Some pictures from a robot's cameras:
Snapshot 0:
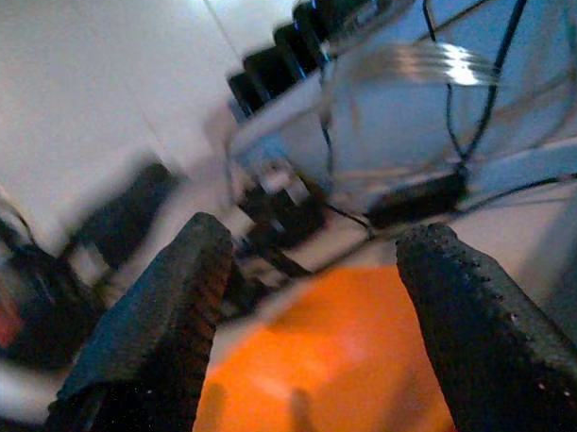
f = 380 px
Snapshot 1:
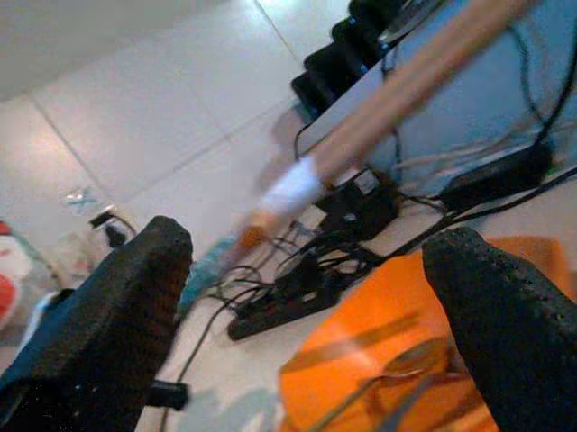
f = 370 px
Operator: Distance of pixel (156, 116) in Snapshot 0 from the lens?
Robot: Roughly 30.8in
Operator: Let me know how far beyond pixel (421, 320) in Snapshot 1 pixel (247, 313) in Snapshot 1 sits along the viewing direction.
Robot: Roughly 13.3in
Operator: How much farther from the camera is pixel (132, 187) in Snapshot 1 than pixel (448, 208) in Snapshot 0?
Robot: 11.9in
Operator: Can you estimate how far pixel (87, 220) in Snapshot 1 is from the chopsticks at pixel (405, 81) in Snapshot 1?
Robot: Roughly 30.0in
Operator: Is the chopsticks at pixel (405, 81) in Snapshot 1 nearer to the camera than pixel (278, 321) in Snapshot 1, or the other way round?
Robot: The chopsticks at pixel (405, 81) in Snapshot 1
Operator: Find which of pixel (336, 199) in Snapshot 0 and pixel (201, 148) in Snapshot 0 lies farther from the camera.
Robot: Pixel (201, 148) in Snapshot 0
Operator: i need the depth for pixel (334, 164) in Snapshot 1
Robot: Roughly 4.2in
